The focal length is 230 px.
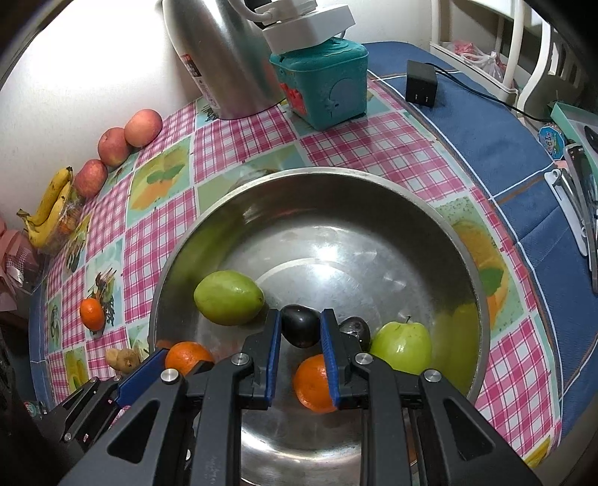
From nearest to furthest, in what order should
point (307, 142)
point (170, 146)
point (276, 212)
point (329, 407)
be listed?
1. point (329, 407)
2. point (276, 212)
3. point (307, 142)
4. point (170, 146)

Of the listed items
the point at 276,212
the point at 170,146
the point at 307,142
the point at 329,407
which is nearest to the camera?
the point at 329,407

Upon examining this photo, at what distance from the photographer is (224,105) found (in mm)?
239

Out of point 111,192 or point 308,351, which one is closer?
point 308,351

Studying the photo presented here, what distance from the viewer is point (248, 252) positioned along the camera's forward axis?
0.595 ft

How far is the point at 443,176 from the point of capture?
16.6cm

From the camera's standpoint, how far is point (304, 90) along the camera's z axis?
6.57 inches

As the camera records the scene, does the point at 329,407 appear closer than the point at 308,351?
Yes

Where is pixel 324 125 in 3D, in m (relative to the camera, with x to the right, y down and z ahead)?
(0.028, -0.135, 0.208)

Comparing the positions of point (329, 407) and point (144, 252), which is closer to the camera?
point (329, 407)

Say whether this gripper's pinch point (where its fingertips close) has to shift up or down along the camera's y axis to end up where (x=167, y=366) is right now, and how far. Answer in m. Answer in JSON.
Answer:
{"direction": "down", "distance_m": 0.037}

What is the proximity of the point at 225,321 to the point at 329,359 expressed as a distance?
8.2 cm

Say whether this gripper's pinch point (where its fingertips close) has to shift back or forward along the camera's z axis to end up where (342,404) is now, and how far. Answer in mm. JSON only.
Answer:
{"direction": "back", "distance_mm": 63}

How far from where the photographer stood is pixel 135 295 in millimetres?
200

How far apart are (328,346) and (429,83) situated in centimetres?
27.7

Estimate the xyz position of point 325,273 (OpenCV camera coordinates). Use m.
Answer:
(0.020, 0.012, 0.163)

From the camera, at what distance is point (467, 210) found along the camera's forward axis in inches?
5.95

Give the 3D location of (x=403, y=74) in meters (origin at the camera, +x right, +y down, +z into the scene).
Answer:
(0.156, -0.272, 0.232)

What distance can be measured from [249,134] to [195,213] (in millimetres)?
113

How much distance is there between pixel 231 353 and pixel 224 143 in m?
0.229

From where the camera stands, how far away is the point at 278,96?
9.65 inches

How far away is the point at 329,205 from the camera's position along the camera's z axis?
0.167 meters

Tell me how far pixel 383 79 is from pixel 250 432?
0.422 meters

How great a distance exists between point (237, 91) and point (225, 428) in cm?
30.8

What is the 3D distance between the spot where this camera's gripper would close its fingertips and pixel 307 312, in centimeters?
0.7

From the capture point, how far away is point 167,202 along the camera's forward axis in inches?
9.07

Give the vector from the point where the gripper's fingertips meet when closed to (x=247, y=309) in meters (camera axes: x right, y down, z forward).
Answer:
(-0.032, -0.004, 0.007)
